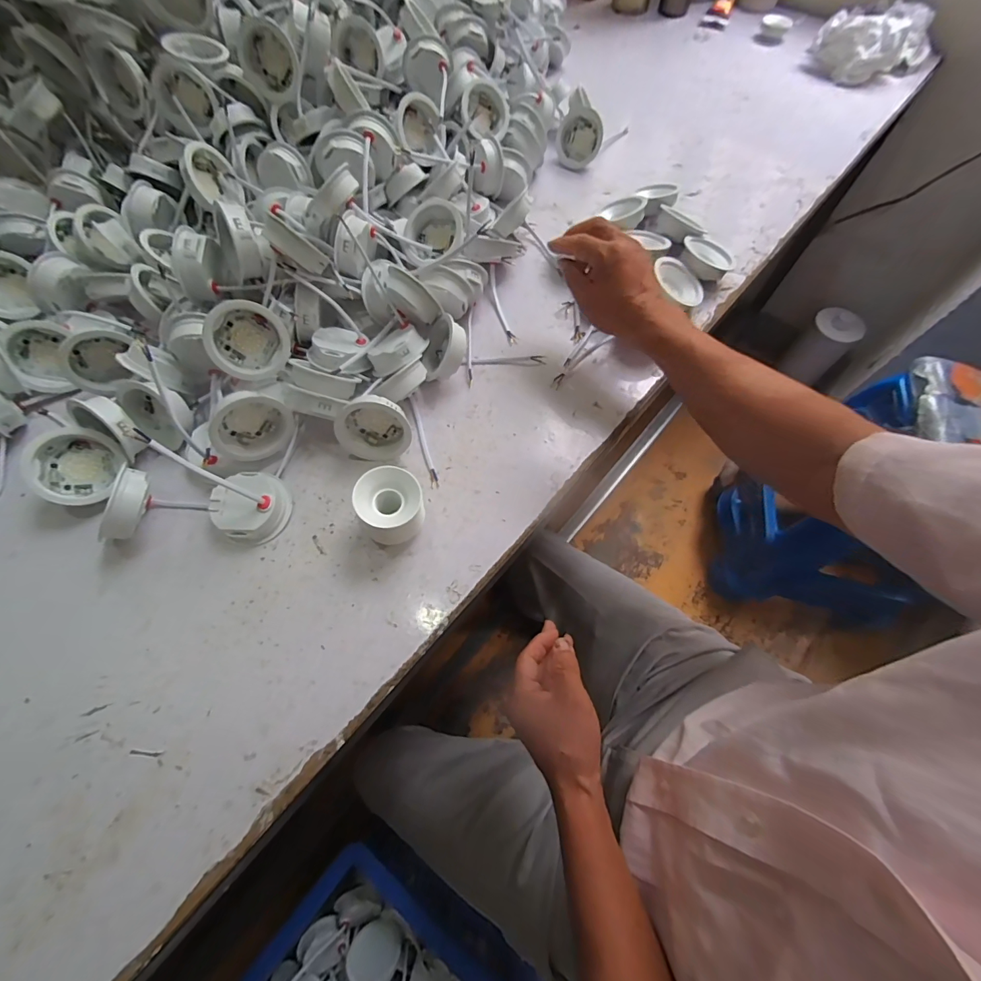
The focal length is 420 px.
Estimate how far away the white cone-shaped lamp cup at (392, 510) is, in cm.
38.7
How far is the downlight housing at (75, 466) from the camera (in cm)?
40.9
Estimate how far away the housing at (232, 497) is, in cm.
37.6
